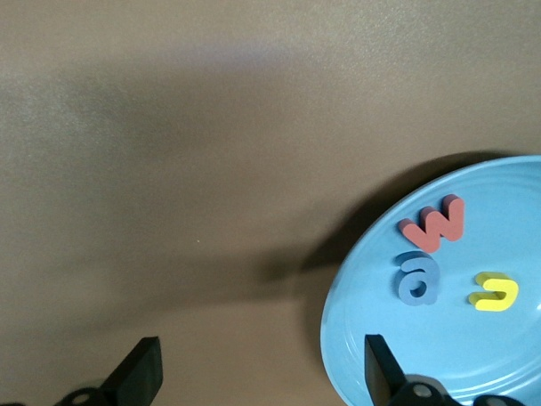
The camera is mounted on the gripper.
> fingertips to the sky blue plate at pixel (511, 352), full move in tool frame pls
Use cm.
Right 16.4 cm, down 4.1 cm, forward 6.2 cm.
